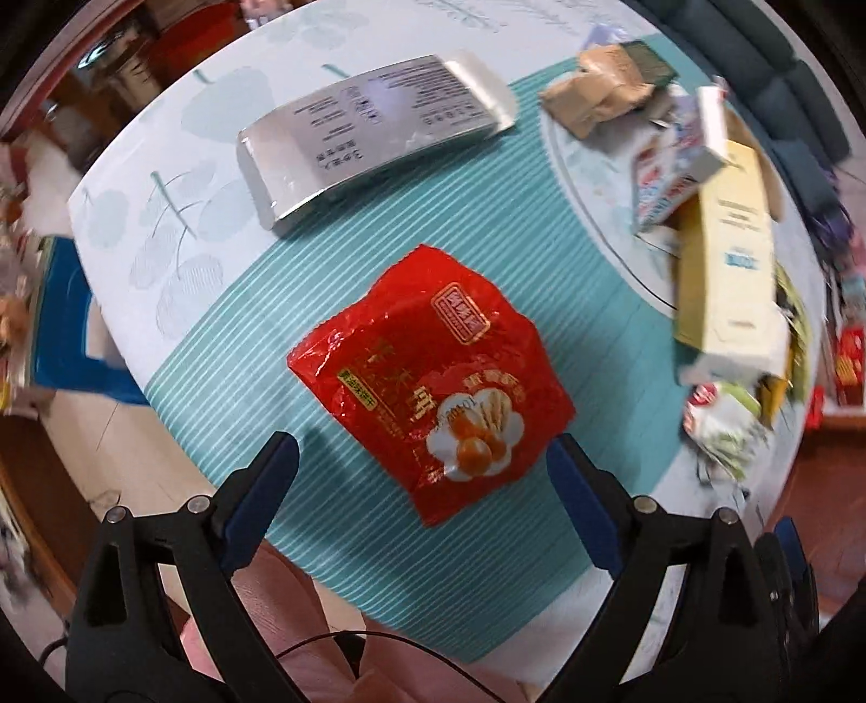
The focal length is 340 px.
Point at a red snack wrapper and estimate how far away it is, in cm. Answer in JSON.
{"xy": [431, 369], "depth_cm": 12.8}
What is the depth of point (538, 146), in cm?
15.6
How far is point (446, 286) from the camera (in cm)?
13.1
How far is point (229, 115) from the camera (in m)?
0.138
